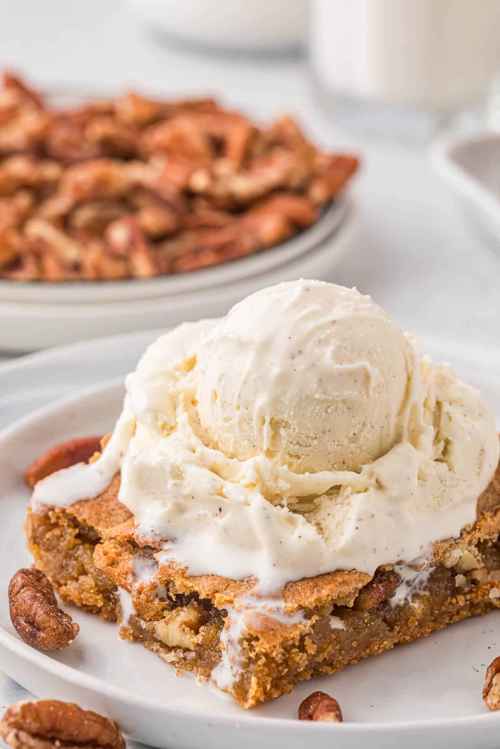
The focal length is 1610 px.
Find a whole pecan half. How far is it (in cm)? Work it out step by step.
Position in the image: (39, 612)
Endpoints: (16, 572), (61, 649)
Apparent span = sqrt((61 - 16)^2 + (649 - 572)^2) = 89 px
Physical span: about 2.1 cm
Distance from the camera = focal length * physical span / apparent span = 1610 * 2.1 / 89 = 38.0 cm
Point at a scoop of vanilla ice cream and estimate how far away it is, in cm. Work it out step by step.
Position in the image: (305, 378)
Endpoints: (197, 380), (410, 377)
Apparent span = sqrt((410 - 197)^2 + (380 - 377)^2) = 213 px
Physical span: about 5.0 cm
Distance from the camera = focal length * physical span / apparent span = 1610 * 5.0 / 213 = 37.8 cm
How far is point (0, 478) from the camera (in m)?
0.437
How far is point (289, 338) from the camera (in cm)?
37.7
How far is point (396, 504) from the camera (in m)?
0.376
